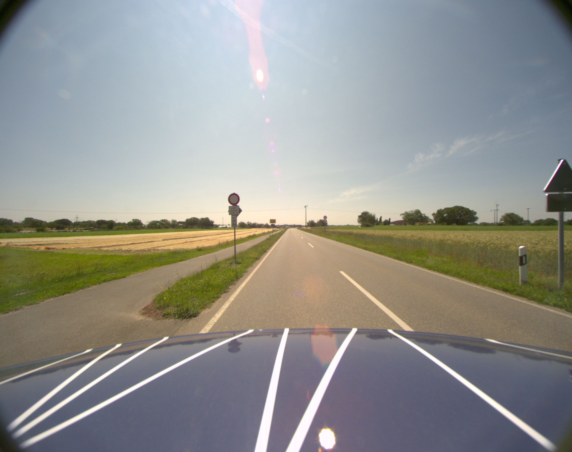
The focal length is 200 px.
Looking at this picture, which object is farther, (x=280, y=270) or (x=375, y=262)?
(x=375, y=262)

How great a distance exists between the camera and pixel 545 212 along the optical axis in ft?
14.9

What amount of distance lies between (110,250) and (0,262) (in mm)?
8611

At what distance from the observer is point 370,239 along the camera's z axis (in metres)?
19.7

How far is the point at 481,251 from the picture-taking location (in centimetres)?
915

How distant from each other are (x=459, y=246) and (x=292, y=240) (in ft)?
53.8

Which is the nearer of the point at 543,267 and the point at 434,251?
the point at 543,267

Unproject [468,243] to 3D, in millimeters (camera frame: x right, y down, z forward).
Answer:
(8181, 677, 9077)

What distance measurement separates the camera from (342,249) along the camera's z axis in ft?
46.1

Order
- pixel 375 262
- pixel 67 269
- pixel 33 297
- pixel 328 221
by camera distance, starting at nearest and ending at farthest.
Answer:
pixel 33 297 < pixel 375 262 < pixel 67 269 < pixel 328 221

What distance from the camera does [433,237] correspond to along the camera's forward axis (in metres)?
12.7

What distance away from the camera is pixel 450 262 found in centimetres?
897

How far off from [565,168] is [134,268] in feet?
49.3

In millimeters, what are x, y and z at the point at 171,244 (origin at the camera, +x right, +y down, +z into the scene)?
(-18868, 2713, 32779)

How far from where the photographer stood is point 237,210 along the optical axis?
9767 millimetres

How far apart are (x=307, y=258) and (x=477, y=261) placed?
6.90 m

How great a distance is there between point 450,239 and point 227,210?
11.7m

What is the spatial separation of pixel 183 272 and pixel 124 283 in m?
2.09

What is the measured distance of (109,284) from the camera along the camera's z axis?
7.06 m

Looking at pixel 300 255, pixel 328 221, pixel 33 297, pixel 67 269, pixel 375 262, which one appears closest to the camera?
pixel 33 297

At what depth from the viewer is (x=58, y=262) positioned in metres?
17.7

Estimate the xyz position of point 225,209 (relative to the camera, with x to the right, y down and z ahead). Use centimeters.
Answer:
(-307, -92, 1008)

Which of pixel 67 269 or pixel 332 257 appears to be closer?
pixel 332 257
